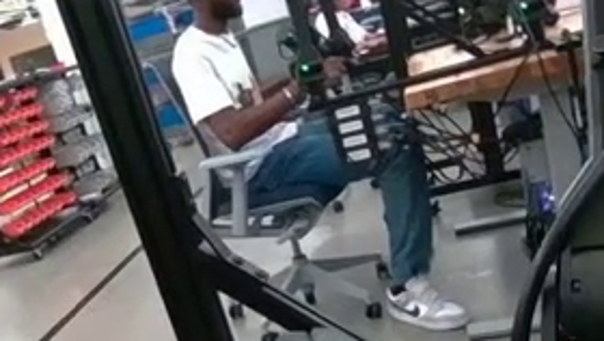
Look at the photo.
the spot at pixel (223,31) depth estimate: 227 centimeters
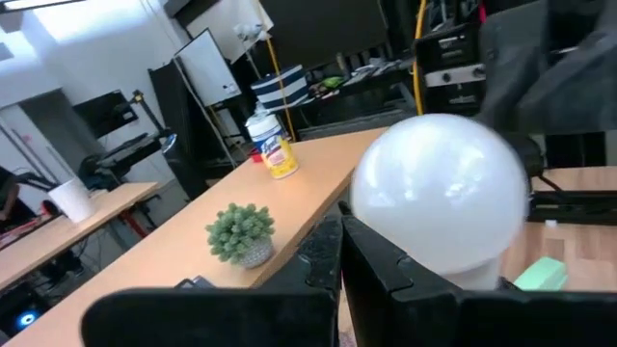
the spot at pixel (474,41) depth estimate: 17 centimeters
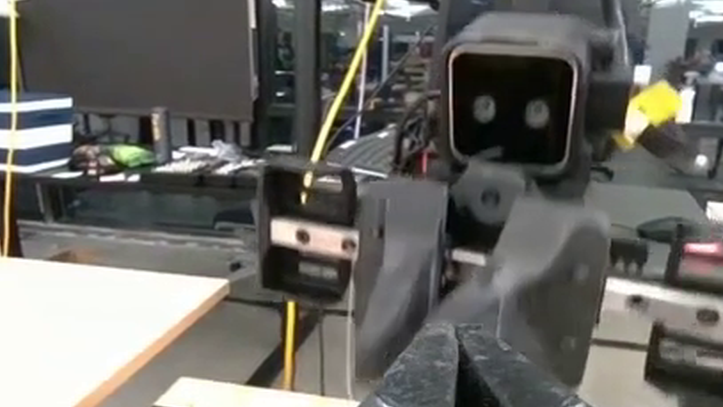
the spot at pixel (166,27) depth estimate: 317 centimeters
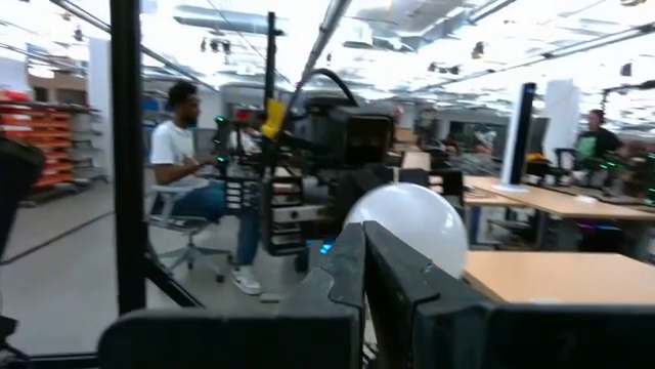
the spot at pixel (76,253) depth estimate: 255 centimeters
